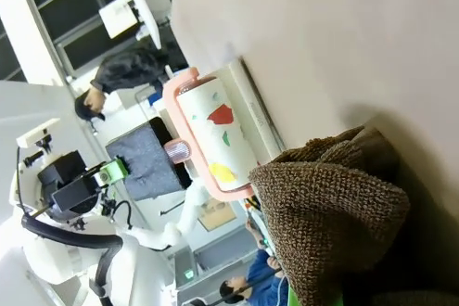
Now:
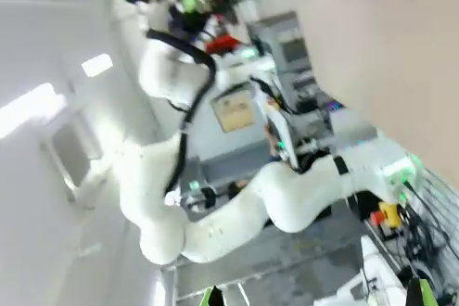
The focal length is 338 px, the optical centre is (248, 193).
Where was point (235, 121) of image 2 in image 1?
[217, 220]
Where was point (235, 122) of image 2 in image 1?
[216, 221]
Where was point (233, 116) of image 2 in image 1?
[214, 215]
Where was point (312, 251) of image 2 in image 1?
out of view
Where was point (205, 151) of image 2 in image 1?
[196, 242]
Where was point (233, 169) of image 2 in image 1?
[227, 256]
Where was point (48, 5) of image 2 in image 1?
[15, 120]
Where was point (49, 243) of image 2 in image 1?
out of view
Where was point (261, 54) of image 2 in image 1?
hidden
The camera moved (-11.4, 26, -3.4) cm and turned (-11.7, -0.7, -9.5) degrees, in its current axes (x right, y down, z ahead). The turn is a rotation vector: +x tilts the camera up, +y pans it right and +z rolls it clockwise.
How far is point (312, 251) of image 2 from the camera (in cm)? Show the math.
In image 1: out of view, so can't triangulate
Depth ≈ 365.5 cm
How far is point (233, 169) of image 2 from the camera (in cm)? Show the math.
In image 1: (227, 256)
Lens distortion: small
With the camera's turn undone = (227, 256) rotated by (11.7, 0.7, 9.5) degrees = (227, 183)
Disparity in y = 183 − 169 = 14 px
Pixels from centre = 183 − 193 = -10 px
Depth = (focal length × move down − pixels from centre × move ahead) ÷ disparity = (338 × 26 − (-10) × (-3.4)) ÷ 14 = (8788 − 34) ÷ 14 = 8754 ÷ 14 = 625.3 cm
